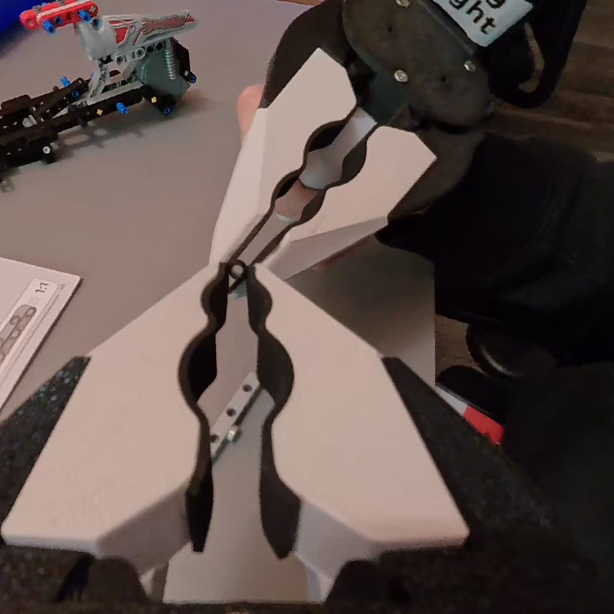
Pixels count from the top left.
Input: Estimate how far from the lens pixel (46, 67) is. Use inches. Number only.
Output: 16.1
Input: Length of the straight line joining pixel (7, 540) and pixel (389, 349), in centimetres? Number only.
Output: 23.9
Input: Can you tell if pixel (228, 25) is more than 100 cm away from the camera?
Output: no
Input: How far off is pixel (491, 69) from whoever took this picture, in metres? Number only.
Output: 1.071
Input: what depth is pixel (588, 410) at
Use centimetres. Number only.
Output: 26.6
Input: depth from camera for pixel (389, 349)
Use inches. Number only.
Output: 11.1
